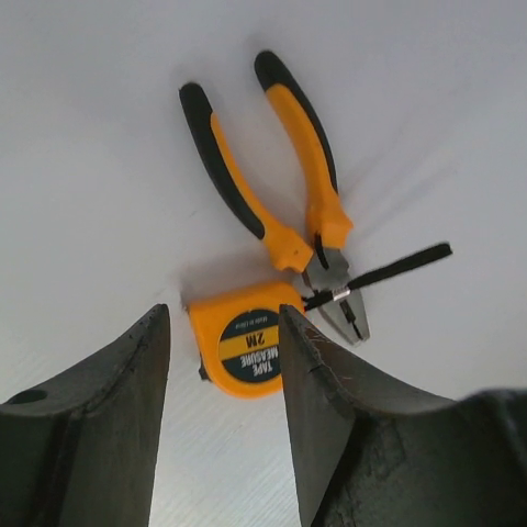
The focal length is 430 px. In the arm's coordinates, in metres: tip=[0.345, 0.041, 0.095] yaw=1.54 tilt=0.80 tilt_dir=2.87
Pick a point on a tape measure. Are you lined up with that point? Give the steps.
Tape measure: at (234, 324)
Going straight down, the gripper lands at: (188, 283)
Gap right in the picture ~ 0.020 m
Gap up in the picture ~ -0.019 m
Picture right, in the arm's axes = (cos(yaw), sin(yaw)) = (cos(1.54), sin(1.54)) = (0.031, 1.000)
Picture up, in the arm's axes = (-sin(yaw), cos(yaw)) = (-1.000, 0.031)
Move = gap right * picture right + gap up * picture up = 0.020 * (0.031, 1.000) + (-0.019) * (-1.000, 0.031) = (0.020, 0.019) m
Target = tip + move = (0.345, 0.041) + (0.020, 0.019) = (0.365, 0.060) m
Distance to move = sqrt(0.020**2 + 0.019**2) = 0.028 m
Lined up (within 0.02 m)? 0.028 >= 0.02, so no
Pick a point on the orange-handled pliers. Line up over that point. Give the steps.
Orange-handled pliers: at (320, 260)
Going straight down, the gripper lands at: (188, 283)
Gap right in the picture ~ 0.068 m
Gap up in the picture ~ 0.011 m
Picture right, in the arm's axes = (cos(yaw), sin(yaw)) = (cos(1.54), sin(1.54)) = (0.031, 1.000)
Picture up, in the arm's axes = (-sin(yaw), cos(yaw)) = (-1.000, 0.031)
Move = gap right * picture right + gap up * picture up = 0.068 * (0.031, 1.000) + 0.011 * (-1.000, 0.031) = (-0.009, 0.068) m
Target = tip + move = (0.345, 0.041) + (-0.009, 0.068) = (0.336, 0.109) m
Distance to move = sqrt((-0.009)**2 + 0.068**2) = 0.069 m
Lined up before moving (within 0.02 m)? 0.069 >= 0.02, so no
